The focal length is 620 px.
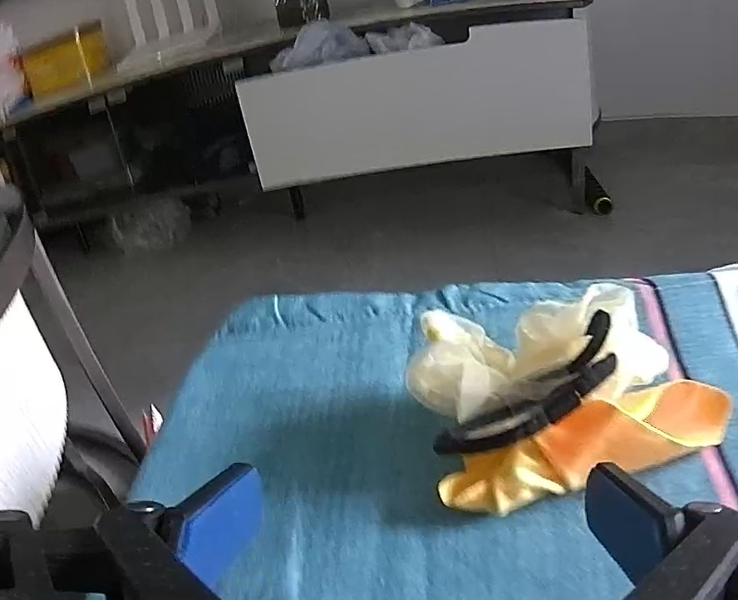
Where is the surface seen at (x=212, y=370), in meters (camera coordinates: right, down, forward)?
(-0.086, 0.038, 0.330)

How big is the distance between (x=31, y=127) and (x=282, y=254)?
0.66 meters

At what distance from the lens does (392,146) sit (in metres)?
1.06

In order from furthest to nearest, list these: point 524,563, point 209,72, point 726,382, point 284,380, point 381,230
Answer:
point 381,230 > point 209,72 > point 284,380 > point 726,382 > point 524,563

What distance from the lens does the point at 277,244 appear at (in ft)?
4.36

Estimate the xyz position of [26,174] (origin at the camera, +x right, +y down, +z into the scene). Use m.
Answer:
(-0.788, -0.292, 1.242)

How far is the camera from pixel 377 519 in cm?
22.7

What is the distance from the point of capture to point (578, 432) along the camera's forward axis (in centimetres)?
20.5

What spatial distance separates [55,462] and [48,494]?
0.04 meters

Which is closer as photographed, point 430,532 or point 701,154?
point 430,532

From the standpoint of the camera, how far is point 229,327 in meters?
0.36

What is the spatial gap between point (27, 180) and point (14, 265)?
100.8 centimetres

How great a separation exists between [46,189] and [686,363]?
1414 millimetres

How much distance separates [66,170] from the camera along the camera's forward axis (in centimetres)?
130.5

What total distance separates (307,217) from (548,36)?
688 mm

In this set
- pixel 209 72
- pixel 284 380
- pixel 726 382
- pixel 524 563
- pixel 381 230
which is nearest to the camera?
pixel 524 563

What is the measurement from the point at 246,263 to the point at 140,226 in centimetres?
33.4

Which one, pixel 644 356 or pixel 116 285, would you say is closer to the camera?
pixel 644 356

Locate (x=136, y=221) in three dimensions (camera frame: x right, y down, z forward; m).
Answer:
(-0.561, -0.192, 1.412)

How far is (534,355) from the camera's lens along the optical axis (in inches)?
8.17

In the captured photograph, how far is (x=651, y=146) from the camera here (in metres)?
1.40

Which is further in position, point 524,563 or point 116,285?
point 116,285

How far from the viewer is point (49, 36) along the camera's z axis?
4.464ft
